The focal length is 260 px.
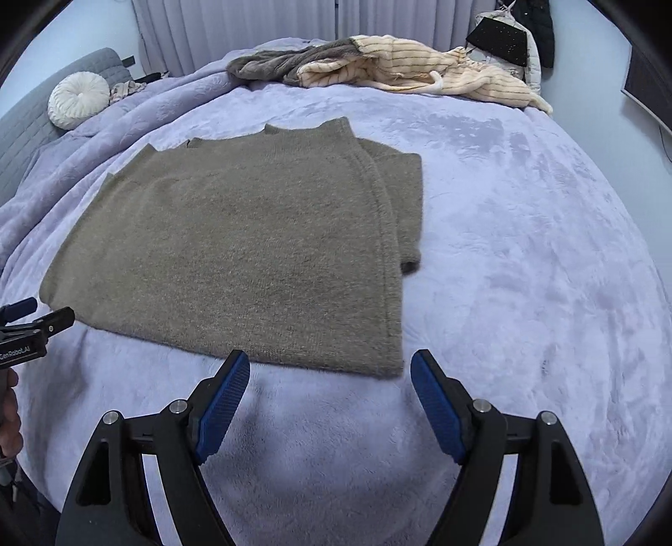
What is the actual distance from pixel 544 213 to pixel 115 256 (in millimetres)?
483

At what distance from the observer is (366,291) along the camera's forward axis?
0.163 m

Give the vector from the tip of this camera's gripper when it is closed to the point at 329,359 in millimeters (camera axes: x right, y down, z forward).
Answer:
(-1, 6, 18)

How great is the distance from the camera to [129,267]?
0.192 meters

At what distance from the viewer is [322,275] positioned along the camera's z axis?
0.562ft

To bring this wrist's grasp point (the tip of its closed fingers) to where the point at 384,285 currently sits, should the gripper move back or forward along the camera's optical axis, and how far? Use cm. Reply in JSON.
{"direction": "forward", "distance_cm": 3.1}

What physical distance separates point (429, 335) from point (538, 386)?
0.097 metres

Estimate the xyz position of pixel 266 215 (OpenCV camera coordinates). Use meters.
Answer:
(-0.053, -0.061, 0.209)

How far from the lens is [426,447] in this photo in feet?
0.393

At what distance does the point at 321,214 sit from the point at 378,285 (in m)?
0.084

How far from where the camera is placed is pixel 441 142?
11.43 inches

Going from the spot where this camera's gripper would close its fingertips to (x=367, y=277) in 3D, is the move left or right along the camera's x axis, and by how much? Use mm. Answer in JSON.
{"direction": "right", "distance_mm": 23}

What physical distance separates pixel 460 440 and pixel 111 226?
0.371 meters

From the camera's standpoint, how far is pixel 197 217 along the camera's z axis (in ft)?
0.706

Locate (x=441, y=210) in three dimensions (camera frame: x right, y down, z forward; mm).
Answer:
(108, -74, 225)

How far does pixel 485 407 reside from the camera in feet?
0.223

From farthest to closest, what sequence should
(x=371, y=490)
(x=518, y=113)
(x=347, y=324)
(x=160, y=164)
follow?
1. (x=518, y=113)
2. (x=160, y=164)
3. (x=347, y=324)
4. (x=371, y=490)

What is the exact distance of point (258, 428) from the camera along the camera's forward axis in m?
0.129

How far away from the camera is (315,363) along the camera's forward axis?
0.147m

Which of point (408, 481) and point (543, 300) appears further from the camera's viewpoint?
point (543, 300)

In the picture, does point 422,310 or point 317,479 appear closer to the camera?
point 317,479

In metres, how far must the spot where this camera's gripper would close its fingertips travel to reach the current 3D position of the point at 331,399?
0.031

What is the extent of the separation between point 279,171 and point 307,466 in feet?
0.859

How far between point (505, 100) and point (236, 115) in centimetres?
63.1

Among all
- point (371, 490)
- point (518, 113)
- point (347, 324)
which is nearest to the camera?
point (371, 490)

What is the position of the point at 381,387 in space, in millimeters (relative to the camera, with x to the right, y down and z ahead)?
(31, 59, 144)
